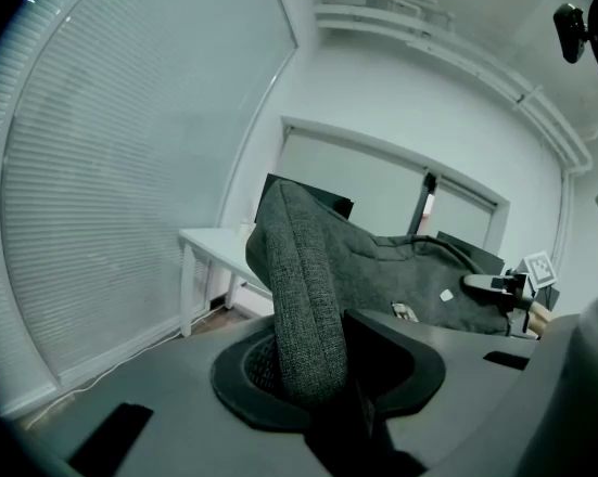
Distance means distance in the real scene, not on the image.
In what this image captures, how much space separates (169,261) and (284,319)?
1111mm

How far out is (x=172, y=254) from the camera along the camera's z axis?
87.4 centimetres

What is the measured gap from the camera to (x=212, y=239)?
90.1 centimetres

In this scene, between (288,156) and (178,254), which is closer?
(178,254)

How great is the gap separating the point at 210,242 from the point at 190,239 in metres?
0.11

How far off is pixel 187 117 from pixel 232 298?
1451mm

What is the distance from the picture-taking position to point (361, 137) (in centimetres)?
111.7

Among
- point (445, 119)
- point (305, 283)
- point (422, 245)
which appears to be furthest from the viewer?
point (445, 119)

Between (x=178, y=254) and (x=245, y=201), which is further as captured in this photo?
(x=245, y=201)

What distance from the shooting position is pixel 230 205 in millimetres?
1183

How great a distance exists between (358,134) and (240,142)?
2.957 feet

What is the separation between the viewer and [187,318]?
1.00 m

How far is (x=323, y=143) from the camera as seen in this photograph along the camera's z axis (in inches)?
51.41

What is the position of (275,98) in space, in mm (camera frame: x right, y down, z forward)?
(-224, -1121, 1065)

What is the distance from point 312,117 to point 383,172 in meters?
0.77

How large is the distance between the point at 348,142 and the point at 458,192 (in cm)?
111.1

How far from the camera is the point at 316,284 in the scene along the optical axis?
0.09m

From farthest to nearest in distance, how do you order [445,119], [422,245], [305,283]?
[445,119], [422,245], [305,283]

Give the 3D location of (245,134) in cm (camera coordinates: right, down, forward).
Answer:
(-39.6, -73.1, 103.4)

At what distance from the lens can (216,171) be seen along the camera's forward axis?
960mm

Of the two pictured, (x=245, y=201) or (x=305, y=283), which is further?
(x=245, y=201)

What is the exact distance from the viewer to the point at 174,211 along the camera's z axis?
80.6 centimetres

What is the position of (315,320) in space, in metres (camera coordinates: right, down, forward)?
(0.008, 0.044, 0.083)
